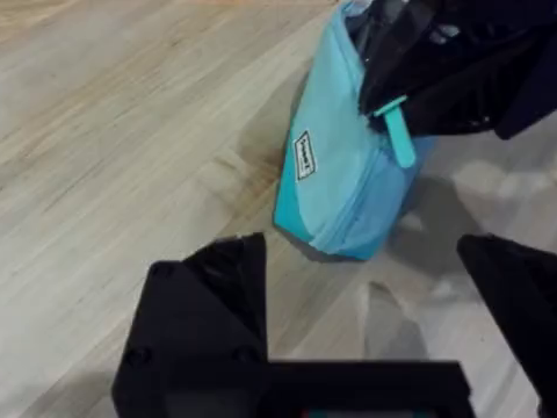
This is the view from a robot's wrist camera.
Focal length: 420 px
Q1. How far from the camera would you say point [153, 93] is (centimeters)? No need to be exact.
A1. From where the picture was taken, point [153, 93] is about 33 cm away.

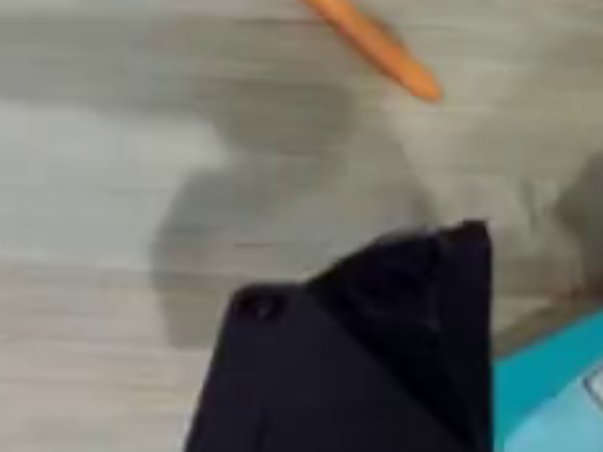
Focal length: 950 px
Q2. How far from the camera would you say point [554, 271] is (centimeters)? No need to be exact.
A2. From where the picture was taken, point [554, 271] is about 37 cm away.

